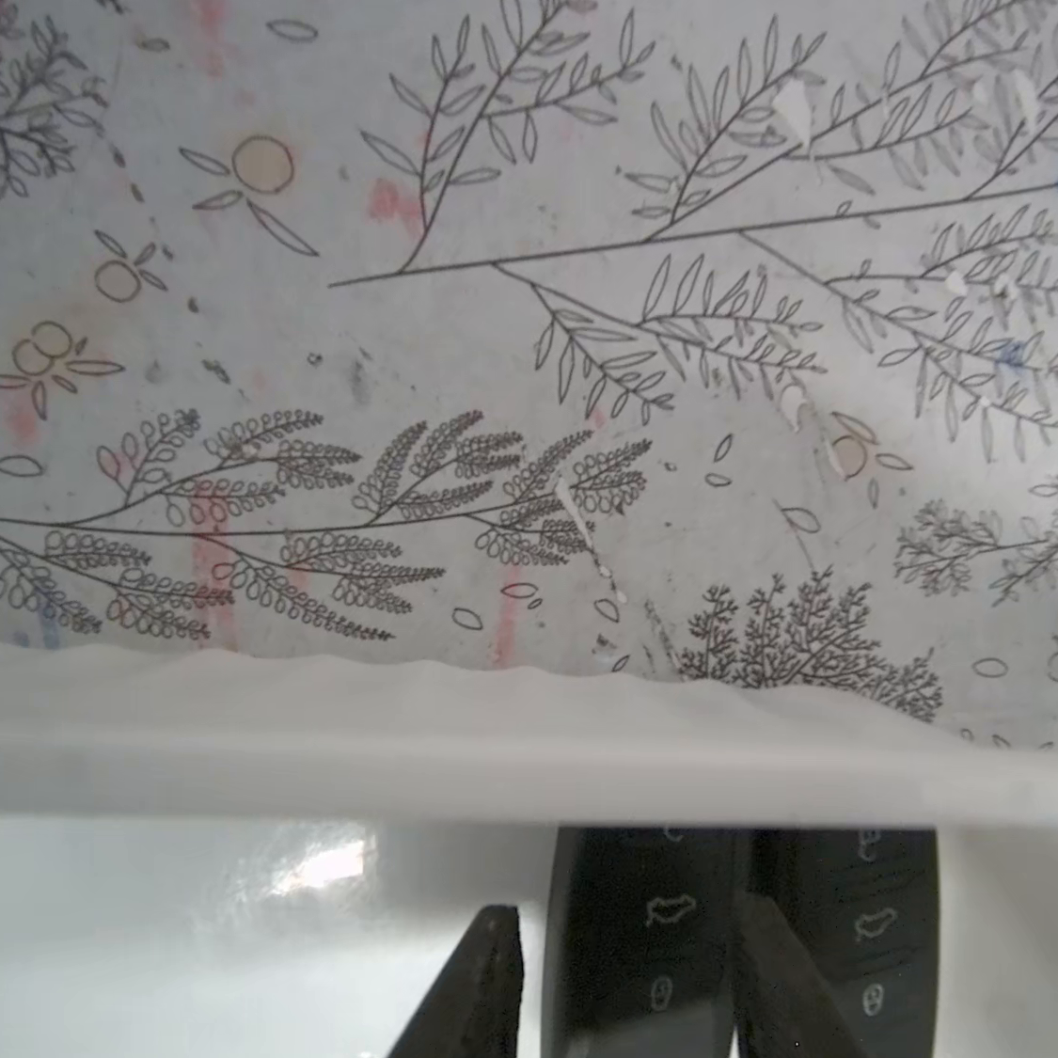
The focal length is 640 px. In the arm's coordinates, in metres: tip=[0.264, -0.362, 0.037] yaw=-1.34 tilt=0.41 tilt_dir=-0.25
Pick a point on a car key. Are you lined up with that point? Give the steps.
Car key: at (637, 969)
Spot straight below the gripper: (614, 918)
Gap right in the image ≈ 0.004 m
Gap up in the image ≈ -0.008 m
Image right, in the arm's axes = (cos(yaw), sin(yaw)) = (cos(-1.34), sin(-1.34)) = (0.229, -0.973)
Image up, in the arm's axes = (-sin(yaw), cos(yaw)) = (0.973, 0.229)
Move = gap right * image right + gap up * image up = 0.004 * (0.229, -0.973) + (-0.008) * (0.973, 0.229) = (-0.007, -0.006) m
New position = tip + move = (0.264, -0.362) + (-0.007, -0.006) = (0.257, -0.368) m
Length of the move = sqrt((-0.007)^2 + (-0.006)^2) = 0.009 m
Lined up (within 0.02 m)? 0.009 < 0.02, so yes
